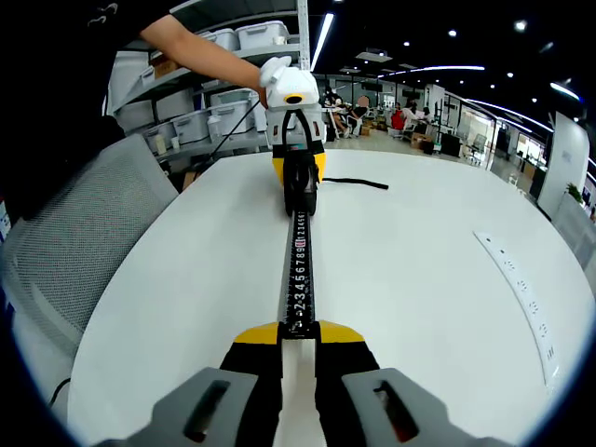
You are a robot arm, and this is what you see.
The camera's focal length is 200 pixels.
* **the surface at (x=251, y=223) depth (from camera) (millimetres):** 277
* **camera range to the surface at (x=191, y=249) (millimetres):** 235
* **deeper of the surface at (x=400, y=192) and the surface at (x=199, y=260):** surface at (x=400, y=192)
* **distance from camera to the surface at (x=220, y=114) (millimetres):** 1097
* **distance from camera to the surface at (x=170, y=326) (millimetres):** 145
